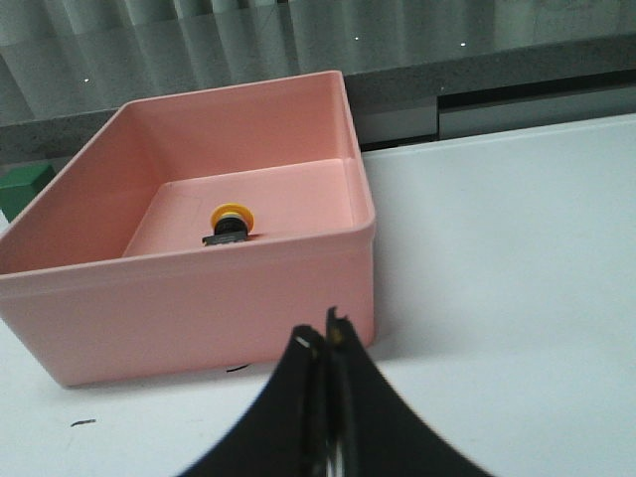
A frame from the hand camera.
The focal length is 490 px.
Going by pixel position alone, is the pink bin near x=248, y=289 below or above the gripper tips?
Above.
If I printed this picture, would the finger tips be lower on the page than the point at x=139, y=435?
No.
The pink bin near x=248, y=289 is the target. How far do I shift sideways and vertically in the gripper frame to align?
Left by 4 centimeters and down by 6 centimeters.
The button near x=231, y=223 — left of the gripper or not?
Yes.
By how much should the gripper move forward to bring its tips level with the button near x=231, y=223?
30 centimeters.
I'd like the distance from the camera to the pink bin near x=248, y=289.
29 centimeters.
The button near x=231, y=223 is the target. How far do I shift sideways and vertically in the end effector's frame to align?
Left by 8 centimeters and down by 7 centimeters.
